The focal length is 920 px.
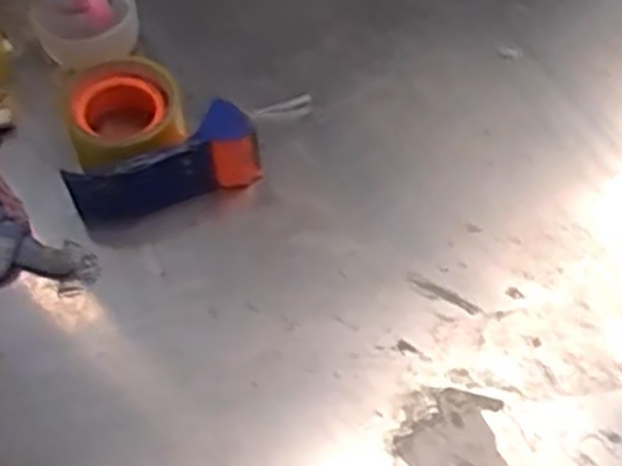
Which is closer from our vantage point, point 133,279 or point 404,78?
point 133,279

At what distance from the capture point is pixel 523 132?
2.438 ft

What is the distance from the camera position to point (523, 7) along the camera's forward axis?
2.638 feet

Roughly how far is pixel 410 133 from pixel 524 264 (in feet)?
0.454

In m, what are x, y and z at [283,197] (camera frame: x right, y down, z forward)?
(-0.021, -0.027, 0.690)

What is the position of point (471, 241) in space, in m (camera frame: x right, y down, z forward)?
(0.122, 0.006, 0.694)

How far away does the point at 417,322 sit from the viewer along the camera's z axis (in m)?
0.659

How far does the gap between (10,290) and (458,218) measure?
330 millimetres

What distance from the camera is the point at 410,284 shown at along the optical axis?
671mm

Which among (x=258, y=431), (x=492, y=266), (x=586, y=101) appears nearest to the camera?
(x=258, y=431)

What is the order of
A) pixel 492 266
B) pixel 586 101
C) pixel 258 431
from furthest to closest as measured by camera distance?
pixel 586 101
pixel 492 266
pixel 258 431

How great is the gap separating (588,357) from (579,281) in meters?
0.057

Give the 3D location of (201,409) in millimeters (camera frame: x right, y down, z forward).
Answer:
(-73, 119, 626)

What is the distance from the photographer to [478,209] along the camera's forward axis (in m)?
0.703

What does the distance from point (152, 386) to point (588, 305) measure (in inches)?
12.55

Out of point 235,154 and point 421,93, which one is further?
point 421,93

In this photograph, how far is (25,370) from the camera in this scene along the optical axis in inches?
24.84

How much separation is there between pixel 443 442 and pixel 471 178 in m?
0.208

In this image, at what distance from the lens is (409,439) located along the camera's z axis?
625 mm

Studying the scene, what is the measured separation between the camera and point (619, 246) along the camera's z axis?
69.5 cm

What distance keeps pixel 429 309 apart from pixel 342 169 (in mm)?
127

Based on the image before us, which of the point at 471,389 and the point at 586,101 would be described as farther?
the point at 586,101

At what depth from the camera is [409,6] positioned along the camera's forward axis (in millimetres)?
793
